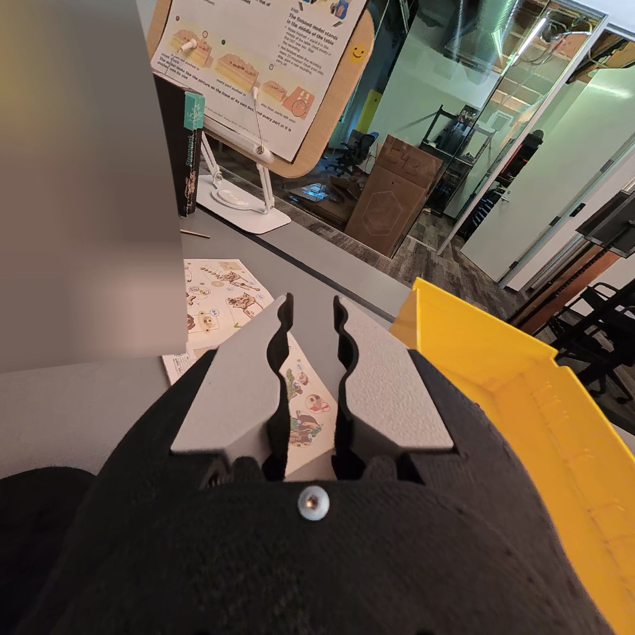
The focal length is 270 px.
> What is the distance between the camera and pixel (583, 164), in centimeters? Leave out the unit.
299.0
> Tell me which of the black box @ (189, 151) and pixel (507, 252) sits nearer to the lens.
black box @ (189, 151)
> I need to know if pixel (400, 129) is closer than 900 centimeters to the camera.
yes
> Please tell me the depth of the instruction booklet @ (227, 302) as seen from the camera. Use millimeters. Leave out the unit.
316
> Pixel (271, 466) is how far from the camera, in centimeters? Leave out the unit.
21.3
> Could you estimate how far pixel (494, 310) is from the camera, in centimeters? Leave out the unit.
284.9
